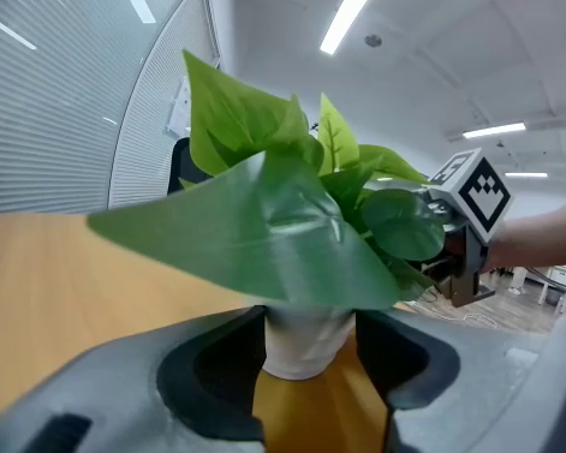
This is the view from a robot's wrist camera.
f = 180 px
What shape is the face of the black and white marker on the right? The marker's face is square.
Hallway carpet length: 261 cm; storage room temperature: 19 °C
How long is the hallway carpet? 261 cm
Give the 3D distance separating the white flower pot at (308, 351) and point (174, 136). 1.91m
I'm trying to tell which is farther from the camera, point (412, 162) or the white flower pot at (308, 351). point (412, 162)
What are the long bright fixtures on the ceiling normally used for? Lighting the room
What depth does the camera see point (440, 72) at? 1.84m
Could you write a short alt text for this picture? A leafy green plant in a white pot sits between the dark fingers of a gripper on a wooden surface.
